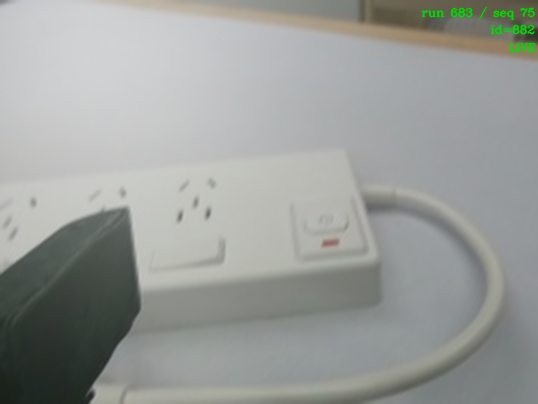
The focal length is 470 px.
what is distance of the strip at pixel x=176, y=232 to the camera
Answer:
20.9 cm
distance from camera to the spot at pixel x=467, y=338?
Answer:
16.0 cm
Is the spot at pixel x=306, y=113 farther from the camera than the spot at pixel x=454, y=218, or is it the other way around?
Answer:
the spot at pixel x=306, y=113
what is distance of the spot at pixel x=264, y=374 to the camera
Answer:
17.6 cm
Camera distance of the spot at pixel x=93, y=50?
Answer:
48.6 cm
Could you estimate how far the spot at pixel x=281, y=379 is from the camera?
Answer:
17.4 cm
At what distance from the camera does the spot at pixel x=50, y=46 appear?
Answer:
51.1 cm
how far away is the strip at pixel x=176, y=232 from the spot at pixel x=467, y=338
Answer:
12.5 cm
